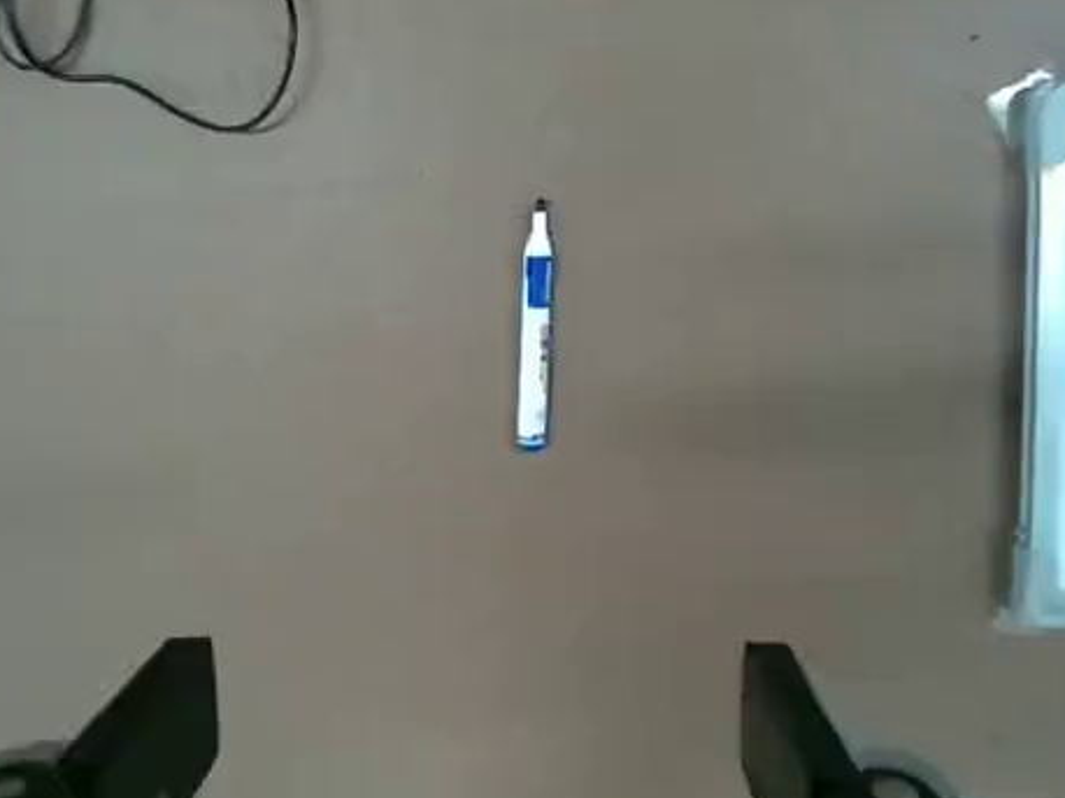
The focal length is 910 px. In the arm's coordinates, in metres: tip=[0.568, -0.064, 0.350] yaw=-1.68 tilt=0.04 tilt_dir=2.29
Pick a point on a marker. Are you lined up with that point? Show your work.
Marker: at (533, 329)
Spot straight below the gripper: (542, 358)
Error right in the picture ≈ -0.005 m
Error up in the picture ≈ 0.016 m
Picture right, in the arm's axes = (cos(yaw), sin(yaw)) = (cos(-1.68), sin(-1.68)) = (-0.109, -0.994)
Picture up, in the arm's axes = (-sin(yaw), cos(yaw)) = (0.994, -0.109)
Move = error right * picture right + error up * picture up = -0.005 * (-0.109, -0.994) + 0.016 * (0.994, -0.109) = (0.016, 0.003) m
Goal = tip + move = (0.568, -0.064) + (0.016, 0.003) = (0.584, -0.061) m
Length of the move = sqrt(0.016^2 + 0.003^2) = 0.016 m
Lined up (within 0.02 m)? 0.016 < 0.02, so yes
